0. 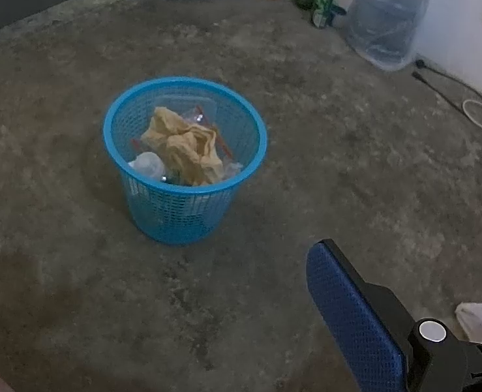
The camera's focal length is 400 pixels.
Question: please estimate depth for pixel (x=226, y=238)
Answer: 716 mm

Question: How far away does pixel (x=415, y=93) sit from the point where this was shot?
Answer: 1157 mm

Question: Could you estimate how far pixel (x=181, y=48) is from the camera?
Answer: 1071 mm

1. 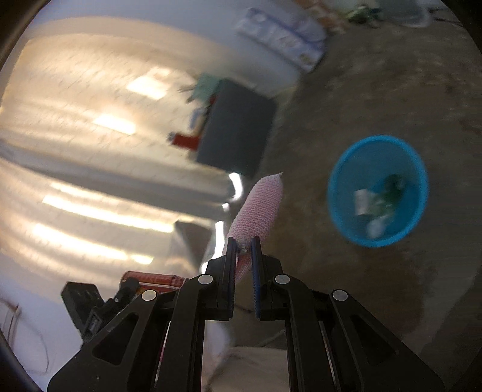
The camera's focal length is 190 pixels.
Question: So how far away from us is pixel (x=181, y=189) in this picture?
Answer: 1150 mm

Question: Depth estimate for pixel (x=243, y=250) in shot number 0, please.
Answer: 708 mm

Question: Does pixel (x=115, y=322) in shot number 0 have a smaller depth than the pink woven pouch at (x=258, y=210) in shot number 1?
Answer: no

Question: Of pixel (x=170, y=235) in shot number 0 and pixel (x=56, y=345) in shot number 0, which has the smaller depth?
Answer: pixel (x=56, y=345) in shot number 0

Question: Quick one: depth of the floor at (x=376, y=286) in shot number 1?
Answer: 387 mm

